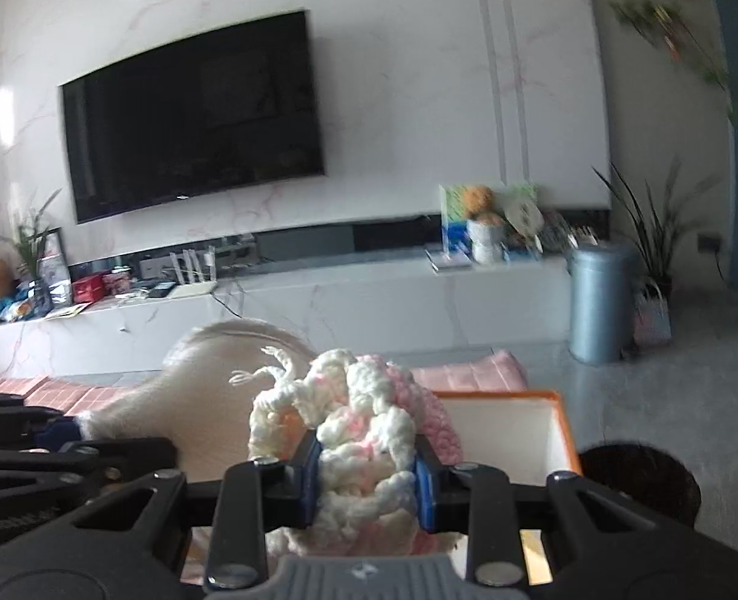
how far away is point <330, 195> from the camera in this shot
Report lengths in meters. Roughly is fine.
1.81 meters
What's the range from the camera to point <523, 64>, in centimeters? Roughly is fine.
160 centimeters
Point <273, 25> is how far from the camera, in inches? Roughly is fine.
59 inches
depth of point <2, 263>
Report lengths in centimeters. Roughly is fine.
190 centimeters
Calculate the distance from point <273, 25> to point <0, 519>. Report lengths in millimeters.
1830 millimeters
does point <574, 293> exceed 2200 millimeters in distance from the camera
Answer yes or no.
no
